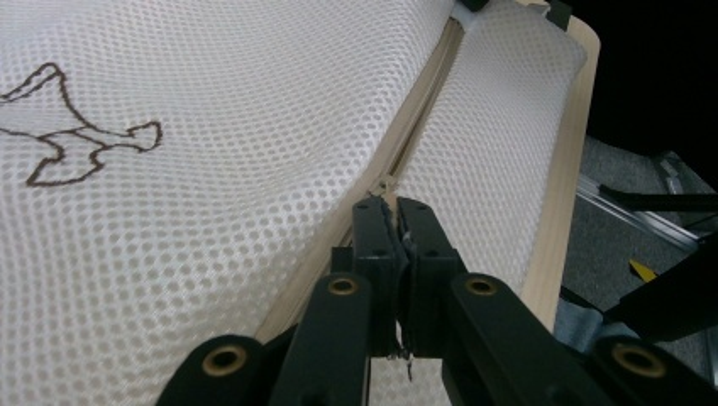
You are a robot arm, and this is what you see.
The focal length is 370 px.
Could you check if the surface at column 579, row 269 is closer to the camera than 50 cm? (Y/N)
N
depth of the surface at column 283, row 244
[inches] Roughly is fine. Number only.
4
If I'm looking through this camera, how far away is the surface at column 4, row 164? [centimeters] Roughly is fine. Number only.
13
